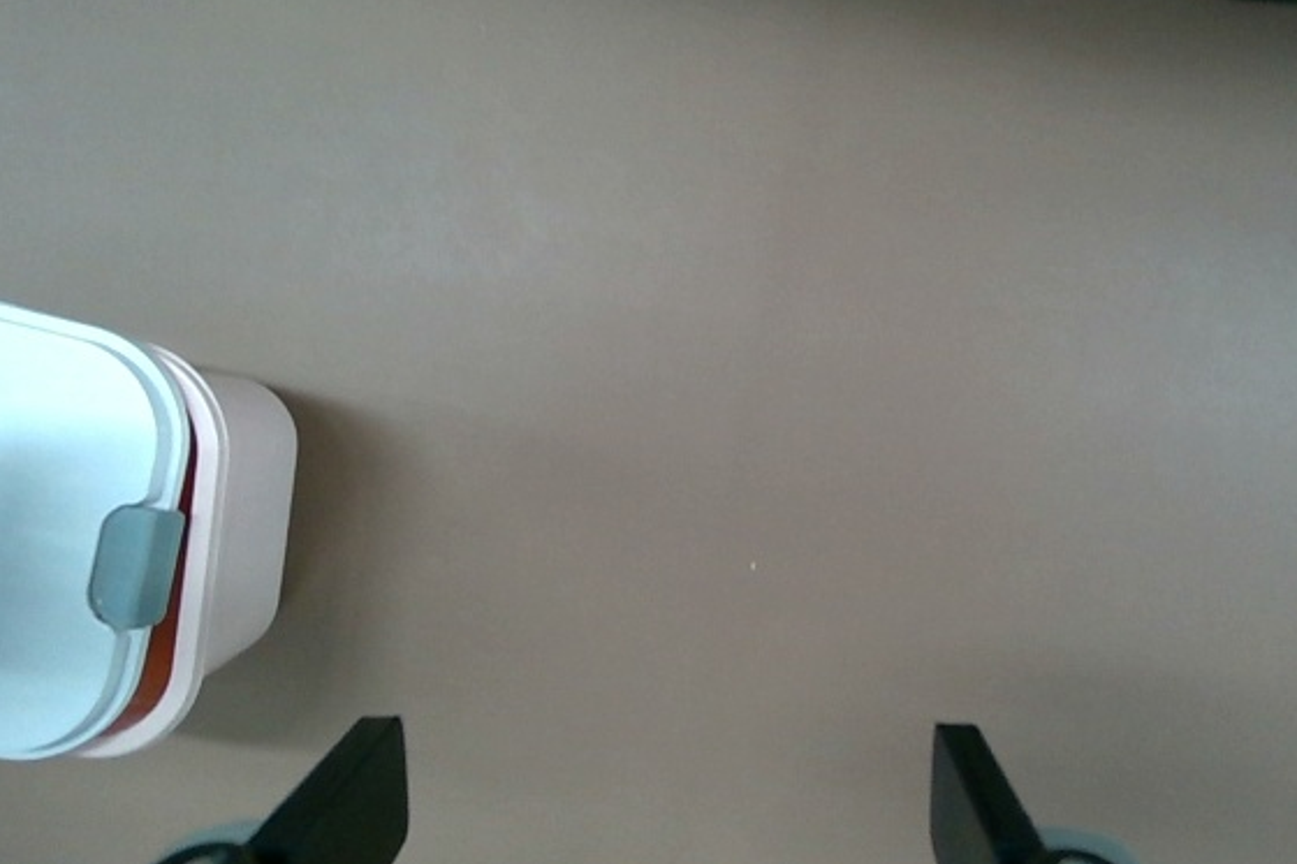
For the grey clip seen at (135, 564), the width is 4.4 centimeters.
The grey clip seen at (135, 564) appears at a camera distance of 47.6 centimeters.
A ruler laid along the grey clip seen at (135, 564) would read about 7.1 centimeters.
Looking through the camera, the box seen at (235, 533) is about 52.4 centimeters away.
